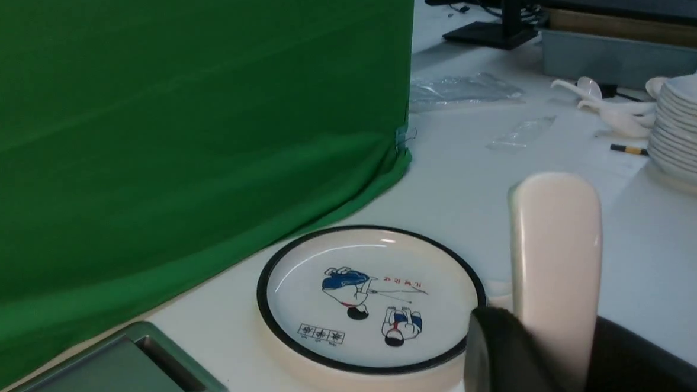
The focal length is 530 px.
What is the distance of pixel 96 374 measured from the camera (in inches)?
15.19

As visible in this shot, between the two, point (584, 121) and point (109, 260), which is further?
point (584, 121)

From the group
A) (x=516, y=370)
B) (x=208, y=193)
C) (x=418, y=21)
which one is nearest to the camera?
(x=516, y=370)

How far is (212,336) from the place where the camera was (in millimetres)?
428

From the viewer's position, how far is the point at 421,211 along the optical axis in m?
0.61

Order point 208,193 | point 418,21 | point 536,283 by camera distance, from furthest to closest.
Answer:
point 418,21 > point 208,193 > point 536,283

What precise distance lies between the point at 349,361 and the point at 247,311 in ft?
0.35

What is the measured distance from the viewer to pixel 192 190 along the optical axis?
458 mm

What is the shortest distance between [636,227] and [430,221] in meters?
0.23

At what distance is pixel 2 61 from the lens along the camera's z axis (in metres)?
0.32

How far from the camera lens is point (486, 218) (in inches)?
23.77

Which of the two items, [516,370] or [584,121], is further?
[584,121]

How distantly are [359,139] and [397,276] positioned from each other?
19.1 centimetres

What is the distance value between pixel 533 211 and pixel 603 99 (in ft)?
3.16

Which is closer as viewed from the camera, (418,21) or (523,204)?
(523,204)

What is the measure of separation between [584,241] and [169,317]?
400mm

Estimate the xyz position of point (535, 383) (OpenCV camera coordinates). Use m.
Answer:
(0.030, 0.030, 0.086)

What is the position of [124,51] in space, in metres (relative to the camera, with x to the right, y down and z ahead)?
(-0.156, -0.101, 0.375)

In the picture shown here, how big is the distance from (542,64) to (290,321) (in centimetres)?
86.0

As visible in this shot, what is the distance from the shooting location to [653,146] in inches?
27.75

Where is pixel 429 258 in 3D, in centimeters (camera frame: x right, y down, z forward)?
(7.7, 5.9, 50.5)

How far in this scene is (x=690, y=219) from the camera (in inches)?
24.24

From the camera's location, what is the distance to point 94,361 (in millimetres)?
397
